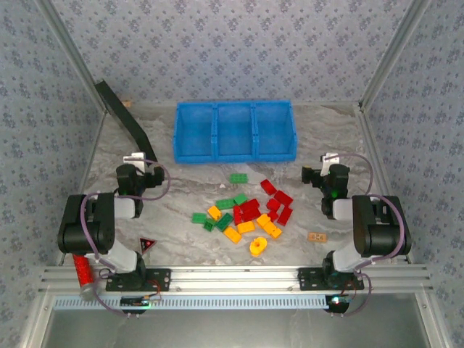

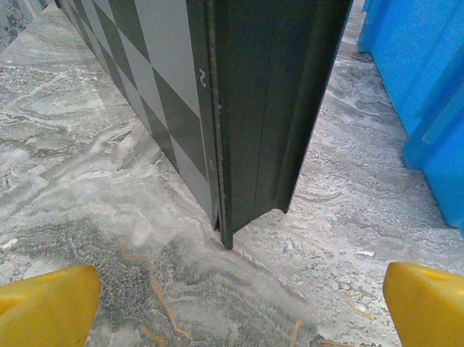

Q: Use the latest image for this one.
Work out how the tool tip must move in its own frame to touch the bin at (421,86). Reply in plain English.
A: In the end effector's own frame, reaching the bin at (421,86) takes a move of 0.115 metres right, 0.045 metres up and 0.117 metres forward.
